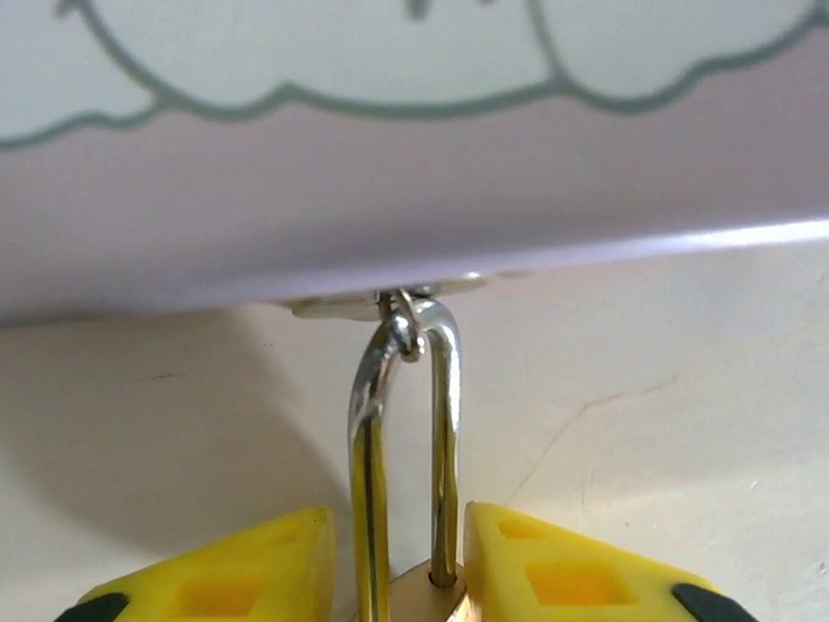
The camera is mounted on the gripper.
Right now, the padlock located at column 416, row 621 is 1.7 cm from the gripper tips.
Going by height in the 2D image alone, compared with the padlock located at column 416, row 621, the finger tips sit higher.
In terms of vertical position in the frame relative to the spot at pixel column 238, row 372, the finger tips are further down.
